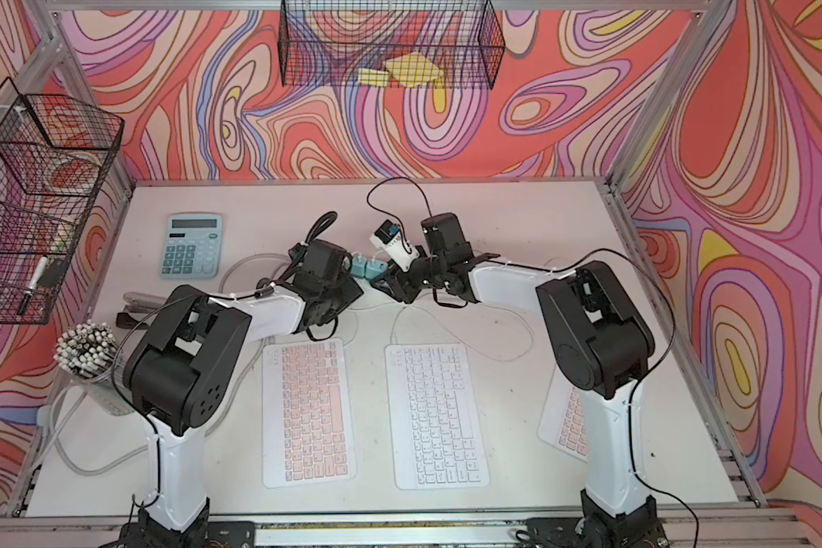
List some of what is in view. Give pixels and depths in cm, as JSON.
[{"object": "middle white keyboard", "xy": [436, 427], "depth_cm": 86.4}, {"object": "yellow sticky notes", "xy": [414, 68], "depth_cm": 92.6}]
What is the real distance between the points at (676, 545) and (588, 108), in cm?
82.0
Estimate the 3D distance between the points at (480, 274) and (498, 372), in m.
0.27
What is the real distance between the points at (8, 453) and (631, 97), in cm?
135.6
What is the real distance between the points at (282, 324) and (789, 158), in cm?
79.8
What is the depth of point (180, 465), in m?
0.57
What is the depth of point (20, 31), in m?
0.88
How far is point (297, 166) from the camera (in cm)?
124.3
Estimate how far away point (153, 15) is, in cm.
95.8
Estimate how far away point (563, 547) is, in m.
0.74
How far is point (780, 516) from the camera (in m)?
0.79
